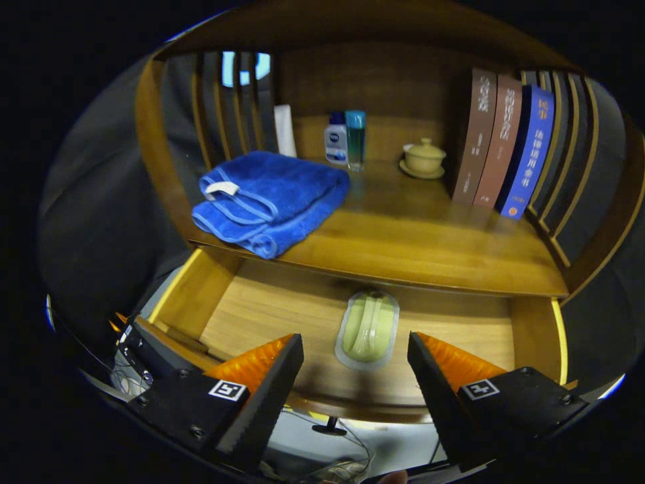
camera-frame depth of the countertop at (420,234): 25 cm.
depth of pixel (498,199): 26 cm.
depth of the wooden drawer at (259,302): 33 cm.
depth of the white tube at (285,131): 39 cm.
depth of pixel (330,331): 28 cm.
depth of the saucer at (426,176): 35 cm.
